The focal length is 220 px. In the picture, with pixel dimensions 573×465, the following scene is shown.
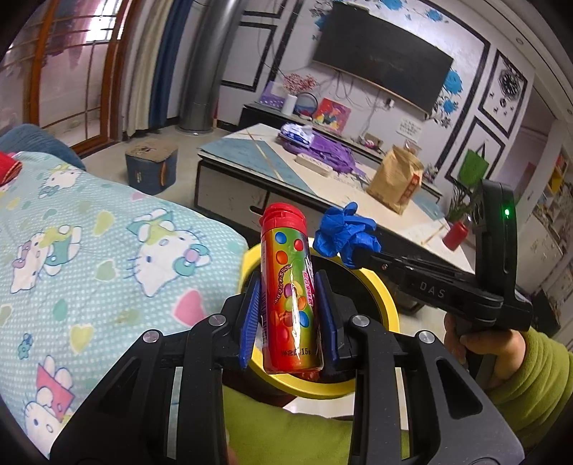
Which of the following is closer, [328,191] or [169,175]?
[328,191]

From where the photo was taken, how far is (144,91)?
50.78 inches

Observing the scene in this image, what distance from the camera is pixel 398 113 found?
1.691 meters

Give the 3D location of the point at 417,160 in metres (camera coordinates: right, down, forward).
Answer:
(0.514, -0.266, 0.730)

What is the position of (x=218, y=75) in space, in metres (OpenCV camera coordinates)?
(-0.672, -1.516, 1.732)

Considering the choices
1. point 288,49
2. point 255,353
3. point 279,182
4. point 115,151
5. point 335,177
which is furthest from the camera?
point 288,49

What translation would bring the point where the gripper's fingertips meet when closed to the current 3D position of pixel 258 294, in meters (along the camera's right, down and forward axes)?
(-0.014, -0.001, -0.023)

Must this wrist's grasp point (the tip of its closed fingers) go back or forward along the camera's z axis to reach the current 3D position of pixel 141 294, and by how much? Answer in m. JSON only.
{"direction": "forward", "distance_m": 0.030}

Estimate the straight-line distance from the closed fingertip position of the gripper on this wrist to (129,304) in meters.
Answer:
0.142

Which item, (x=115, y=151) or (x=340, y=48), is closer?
(x=115, y=151)

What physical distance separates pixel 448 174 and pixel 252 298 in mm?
2435

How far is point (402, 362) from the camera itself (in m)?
0.062

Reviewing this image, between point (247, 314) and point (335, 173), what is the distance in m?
0.952

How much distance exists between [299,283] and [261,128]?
125.5 centimetres

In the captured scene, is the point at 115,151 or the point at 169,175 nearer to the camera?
the point at 169,175

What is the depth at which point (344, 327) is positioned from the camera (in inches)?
3.07

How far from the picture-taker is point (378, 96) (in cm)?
167.6

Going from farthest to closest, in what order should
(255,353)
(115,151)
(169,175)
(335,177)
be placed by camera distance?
(115,151), (169,175), (335,177), (255,353)

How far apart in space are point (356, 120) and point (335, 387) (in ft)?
7.060

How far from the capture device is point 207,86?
1.734 metres

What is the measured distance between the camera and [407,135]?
1.768 meters

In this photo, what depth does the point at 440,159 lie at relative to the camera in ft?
5.687

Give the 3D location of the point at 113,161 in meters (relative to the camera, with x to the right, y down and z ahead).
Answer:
(-1.313, -0.508, 1.240)

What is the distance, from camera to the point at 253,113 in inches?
66.94

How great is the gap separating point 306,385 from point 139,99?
6.858ft

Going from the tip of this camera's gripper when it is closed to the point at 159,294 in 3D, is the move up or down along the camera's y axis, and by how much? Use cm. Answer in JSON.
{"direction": "down", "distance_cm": 2.5}

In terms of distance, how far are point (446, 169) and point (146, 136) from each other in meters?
2.985
